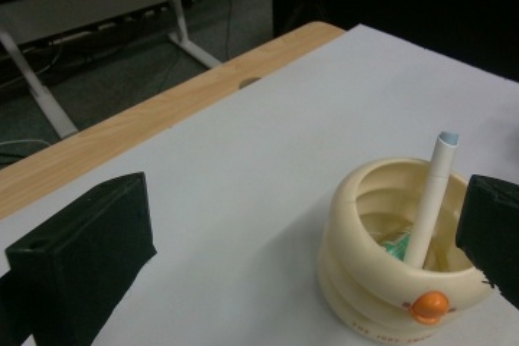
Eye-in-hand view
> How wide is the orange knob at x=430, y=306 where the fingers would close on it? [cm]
1.8 cm, roughly.
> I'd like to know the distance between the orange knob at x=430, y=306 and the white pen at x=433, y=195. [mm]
They're about 56 mm apart.
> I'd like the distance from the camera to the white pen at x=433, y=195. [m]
The white pen at x=433, y=195 sits about 0.168 m away.
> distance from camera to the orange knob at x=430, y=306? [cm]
15.3 cm or so.
